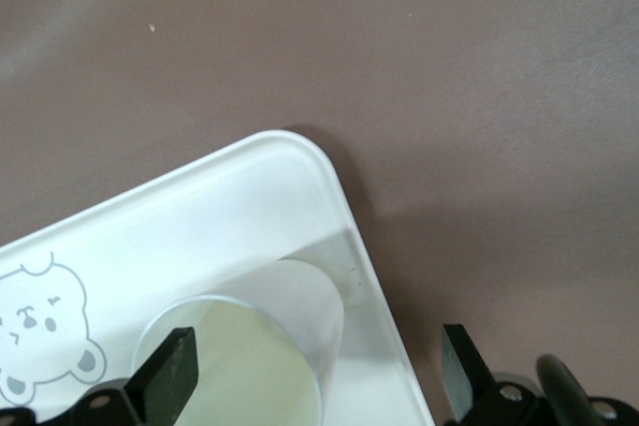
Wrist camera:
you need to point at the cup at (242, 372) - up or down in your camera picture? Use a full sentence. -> Seen from the hand camera, aiming at the cup at (242, 372) calls for a shift down.
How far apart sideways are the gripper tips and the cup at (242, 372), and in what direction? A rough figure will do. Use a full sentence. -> The left/right gap between the gripper fingers and the cup at (242, 372) measures 4 centimeters left.
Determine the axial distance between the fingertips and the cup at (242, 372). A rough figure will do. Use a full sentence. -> For the fingertips to be even with the cup at (242, 372), the arm must advance 2 centimeters.
